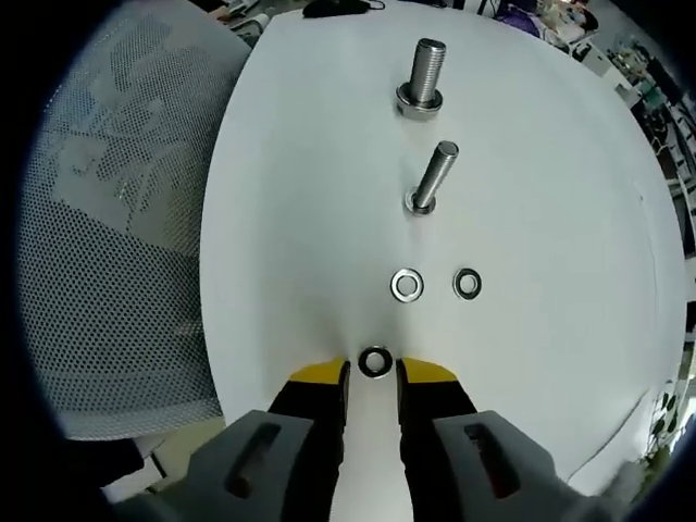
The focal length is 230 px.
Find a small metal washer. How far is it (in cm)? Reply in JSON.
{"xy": [407, 272], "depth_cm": 13.4}
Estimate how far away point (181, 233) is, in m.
0.15
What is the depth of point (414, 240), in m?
0.14
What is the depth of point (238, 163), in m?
0.15
